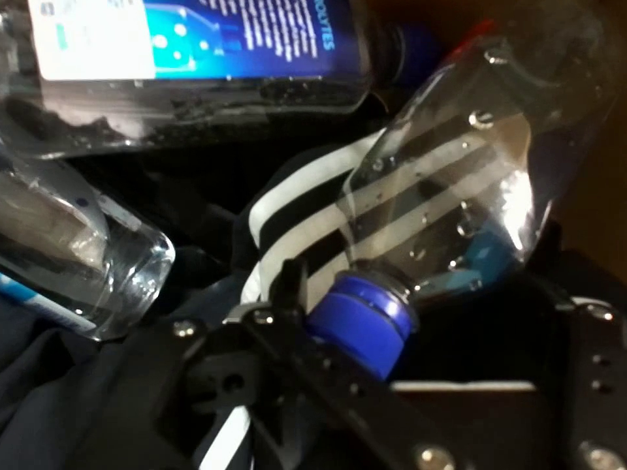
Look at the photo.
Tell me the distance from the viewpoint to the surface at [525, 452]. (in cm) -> 8.1 cm
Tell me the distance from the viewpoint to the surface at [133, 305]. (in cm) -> 23.9 cm
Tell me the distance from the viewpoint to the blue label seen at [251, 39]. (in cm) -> 15.8 cm
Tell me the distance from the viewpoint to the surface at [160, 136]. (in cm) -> 17.1 cm
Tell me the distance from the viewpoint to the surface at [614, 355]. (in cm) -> 9.8 cm
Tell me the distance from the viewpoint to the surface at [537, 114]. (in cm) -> 15.7 cm
